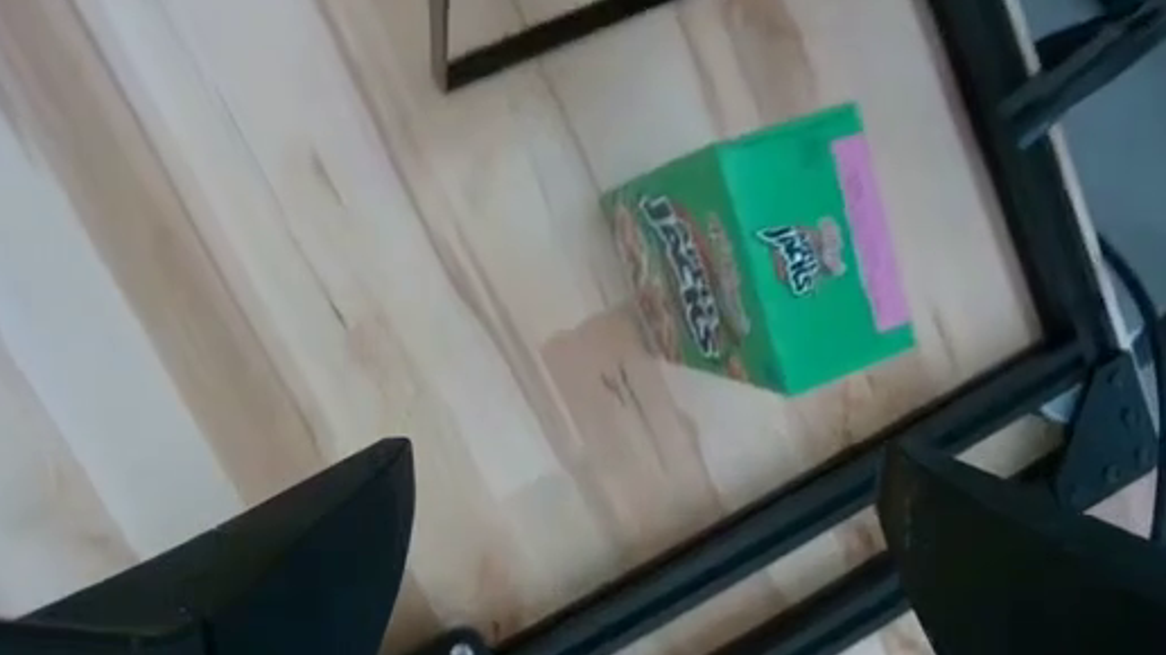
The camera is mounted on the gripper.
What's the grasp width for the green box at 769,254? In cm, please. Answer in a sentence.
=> That'd be about 7.2 cm.
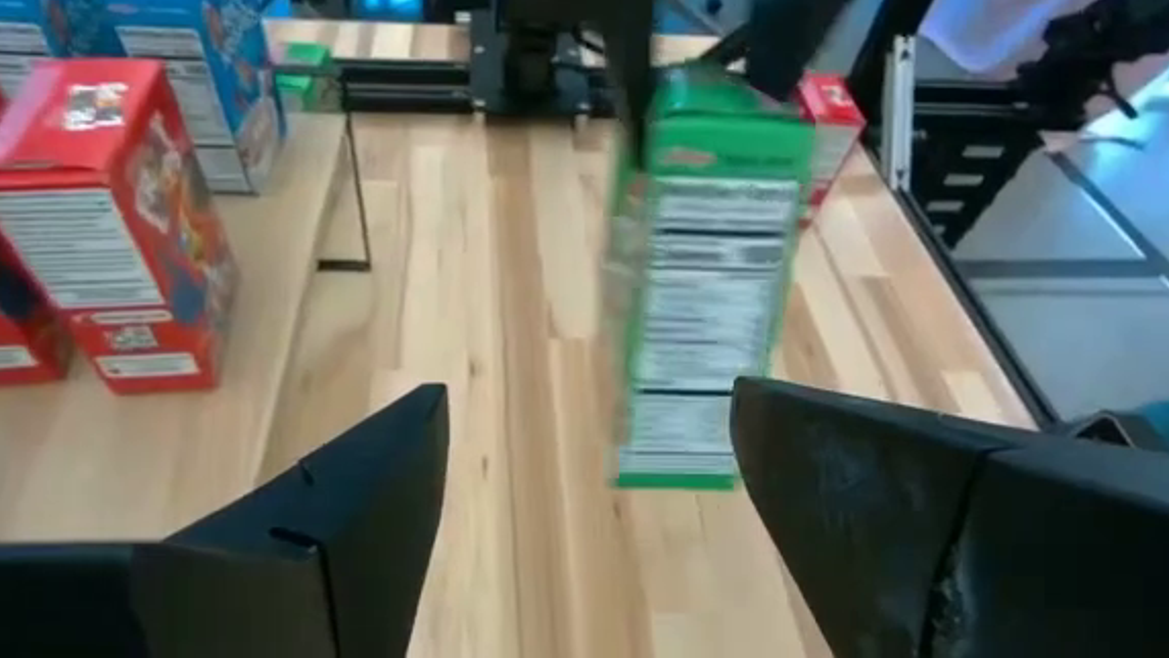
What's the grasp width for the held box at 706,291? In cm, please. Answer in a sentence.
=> That'd be about 4.8 cm.
